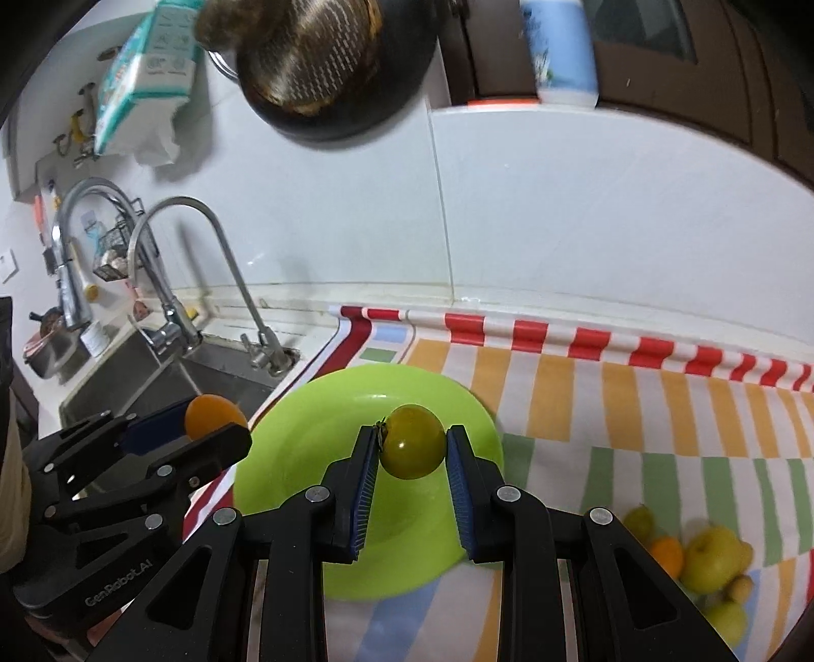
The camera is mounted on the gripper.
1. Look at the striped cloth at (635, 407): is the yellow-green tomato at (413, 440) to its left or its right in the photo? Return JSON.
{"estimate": "left"}
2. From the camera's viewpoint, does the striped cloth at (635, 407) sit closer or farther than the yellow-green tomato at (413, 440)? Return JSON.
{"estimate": "farther"}
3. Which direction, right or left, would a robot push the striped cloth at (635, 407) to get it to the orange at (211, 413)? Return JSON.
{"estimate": "left"}
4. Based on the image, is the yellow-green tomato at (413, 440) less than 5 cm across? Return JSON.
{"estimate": true}
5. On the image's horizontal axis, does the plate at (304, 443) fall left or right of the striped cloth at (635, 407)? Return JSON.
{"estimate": "left"}
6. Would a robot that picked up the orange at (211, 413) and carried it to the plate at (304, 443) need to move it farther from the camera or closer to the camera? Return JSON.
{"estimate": "farther"}
